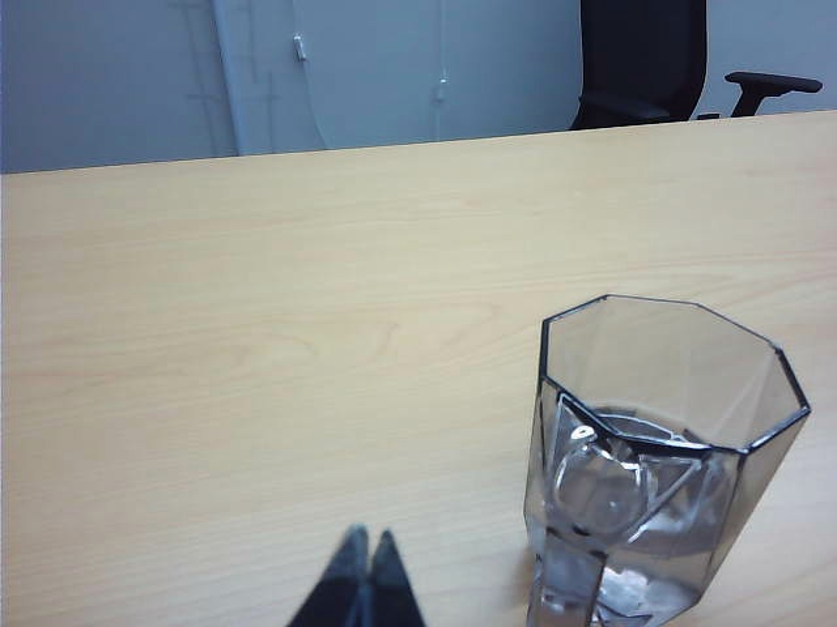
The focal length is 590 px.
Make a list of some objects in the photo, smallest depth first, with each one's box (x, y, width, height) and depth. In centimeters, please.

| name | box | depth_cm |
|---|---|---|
| clear glass cup | [524, 295, 286, 332] | 23.6 |
| black office chair | [572, 0, 251, 129] | 158.1 |

